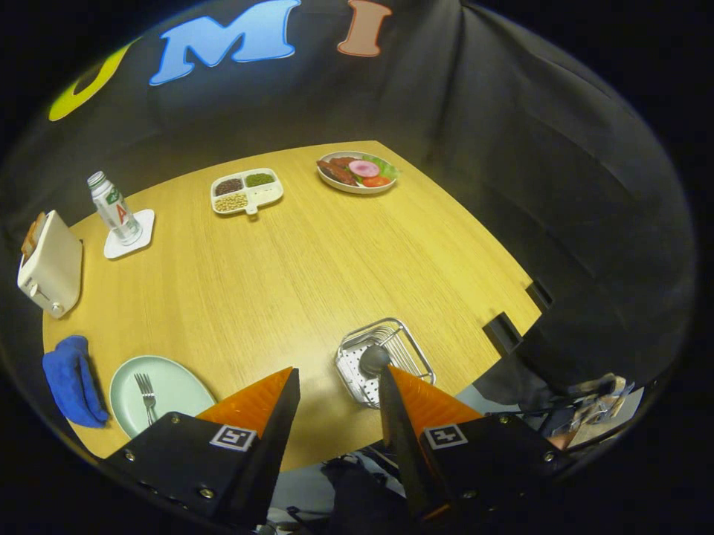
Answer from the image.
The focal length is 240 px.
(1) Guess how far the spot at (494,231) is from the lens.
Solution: The camera is 62.9 cm from the spot at (494,231).
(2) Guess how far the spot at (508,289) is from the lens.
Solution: The camera is 41.0 cm from the spot at (508,289).
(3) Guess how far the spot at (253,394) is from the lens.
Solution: The camera is 9.9 cm from the spot at (253,394).
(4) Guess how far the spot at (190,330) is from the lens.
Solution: The camera is 27.4 cm from the spot at (190,330).
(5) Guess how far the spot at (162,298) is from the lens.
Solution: The camera is 28.8 cm from the spot at (162,298).
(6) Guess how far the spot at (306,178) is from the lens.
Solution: The camera is 55.8 cm from the spot at (306,178).
